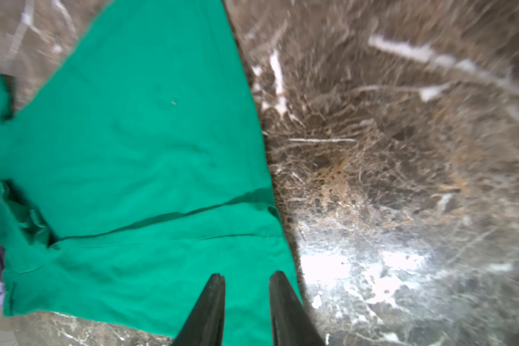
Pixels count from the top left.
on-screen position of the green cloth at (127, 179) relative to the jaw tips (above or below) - Above
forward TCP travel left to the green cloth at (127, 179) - 12.1 cm
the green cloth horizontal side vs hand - Left
